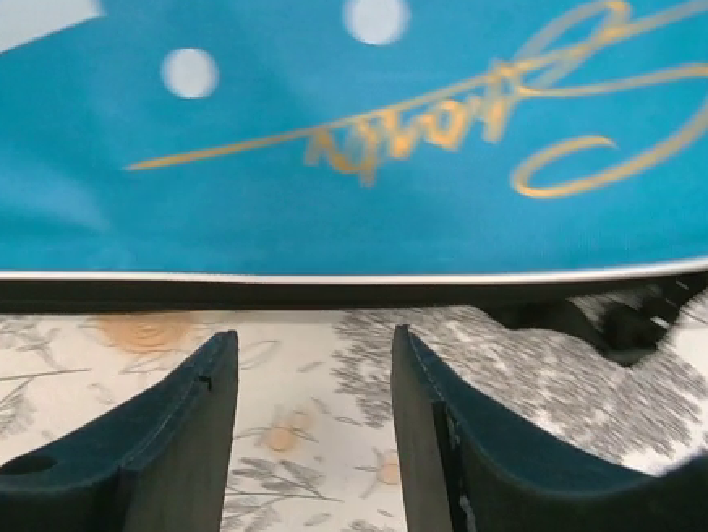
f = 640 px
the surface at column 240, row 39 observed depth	19.9 centimetres
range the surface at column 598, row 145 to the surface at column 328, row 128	8.6 centimetres
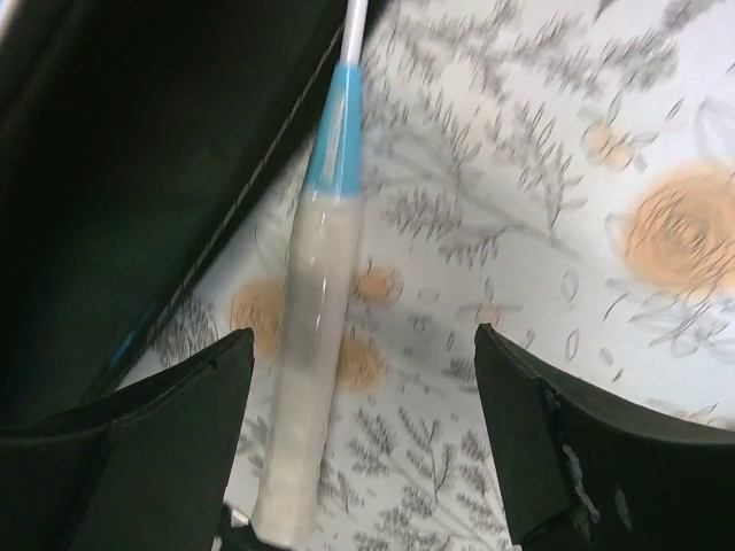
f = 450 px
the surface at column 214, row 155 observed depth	16.5 centimetres
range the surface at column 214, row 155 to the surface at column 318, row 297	6.6 centimetres
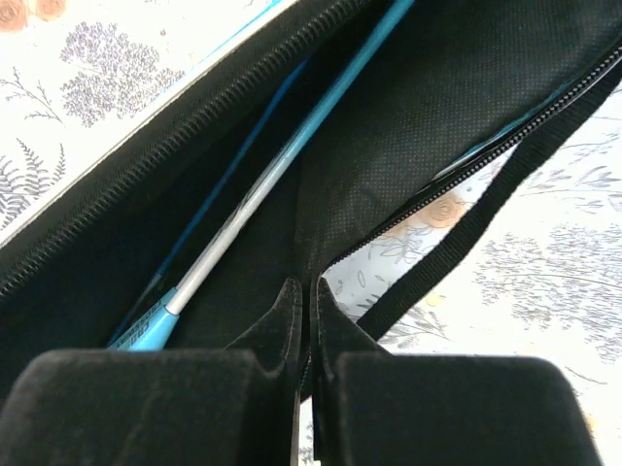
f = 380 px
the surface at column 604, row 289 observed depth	27.3 centimetres
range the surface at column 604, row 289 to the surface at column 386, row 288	15.7 centimetres
